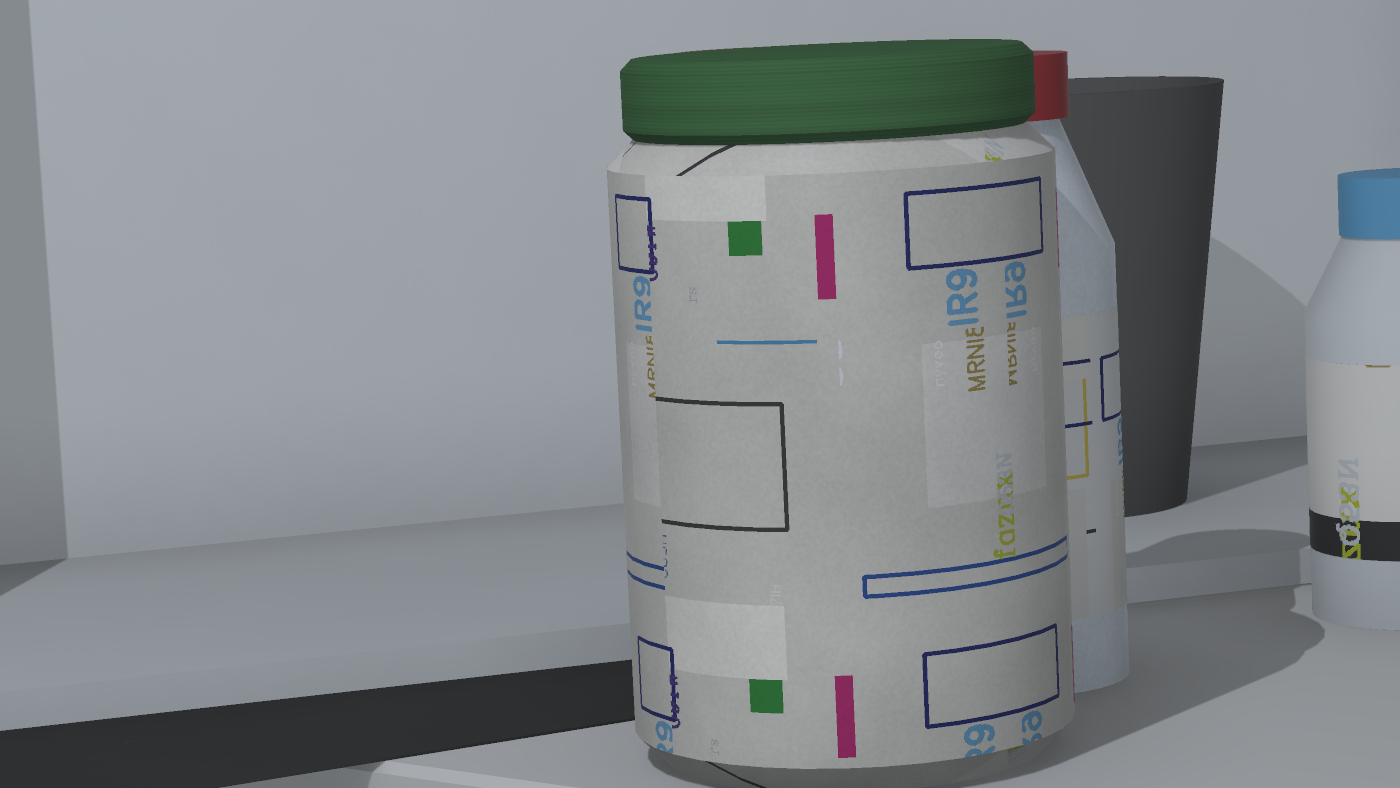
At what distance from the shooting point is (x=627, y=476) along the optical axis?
69.0 cm

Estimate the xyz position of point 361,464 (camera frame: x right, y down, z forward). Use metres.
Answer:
(-0.086, 0.018, 0.940)

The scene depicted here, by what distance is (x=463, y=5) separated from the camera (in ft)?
3.07

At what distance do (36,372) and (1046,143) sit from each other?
32.4 cm

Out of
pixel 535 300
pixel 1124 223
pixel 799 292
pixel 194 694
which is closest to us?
pixel 799 292

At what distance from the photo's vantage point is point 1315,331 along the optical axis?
80.0cm

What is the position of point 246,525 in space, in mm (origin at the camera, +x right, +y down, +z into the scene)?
(-114, 33, 932)

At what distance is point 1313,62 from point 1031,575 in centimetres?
37.5

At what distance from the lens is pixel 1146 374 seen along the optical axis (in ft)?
2.94

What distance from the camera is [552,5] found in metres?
0.94

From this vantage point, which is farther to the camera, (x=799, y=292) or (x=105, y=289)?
(x=105, y=289)

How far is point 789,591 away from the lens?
0.66 meters

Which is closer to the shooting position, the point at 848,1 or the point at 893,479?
the point at 893,479

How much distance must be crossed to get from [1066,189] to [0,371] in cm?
30.0

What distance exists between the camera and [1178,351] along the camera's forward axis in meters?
0.90

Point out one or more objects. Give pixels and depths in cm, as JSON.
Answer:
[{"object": "jar", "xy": [842, 413], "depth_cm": 65.6}]

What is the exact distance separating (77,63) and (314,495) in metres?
0.12

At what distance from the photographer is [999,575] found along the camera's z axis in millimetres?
669
